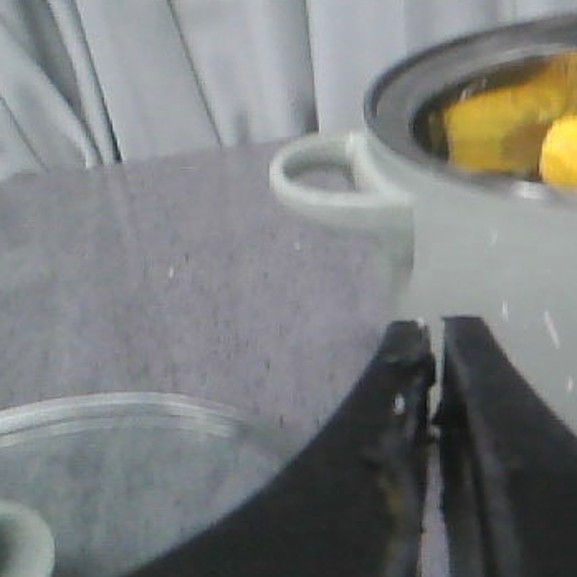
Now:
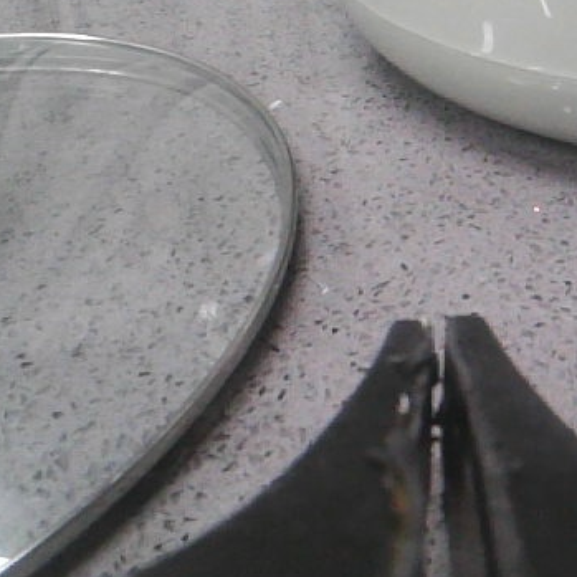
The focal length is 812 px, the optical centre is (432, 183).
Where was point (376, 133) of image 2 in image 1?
hidden
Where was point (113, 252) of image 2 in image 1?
out of view
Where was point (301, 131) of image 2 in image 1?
hidden
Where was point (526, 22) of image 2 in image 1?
hidden
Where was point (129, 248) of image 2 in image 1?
out of view
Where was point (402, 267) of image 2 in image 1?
out of view
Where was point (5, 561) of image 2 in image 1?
out of view
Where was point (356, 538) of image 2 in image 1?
on the gripper
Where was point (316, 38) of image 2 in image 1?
hidden
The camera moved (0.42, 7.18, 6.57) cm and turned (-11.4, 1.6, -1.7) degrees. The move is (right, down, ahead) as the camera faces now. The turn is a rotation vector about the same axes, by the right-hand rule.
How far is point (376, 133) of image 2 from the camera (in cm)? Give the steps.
In image 1: hidden, so can't triangulate
Depth by eye ≈ 26.1 cm
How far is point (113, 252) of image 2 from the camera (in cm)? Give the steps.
In image 1: out of view, so can't triangulate
Depth by eye ≈ 21.7 cm
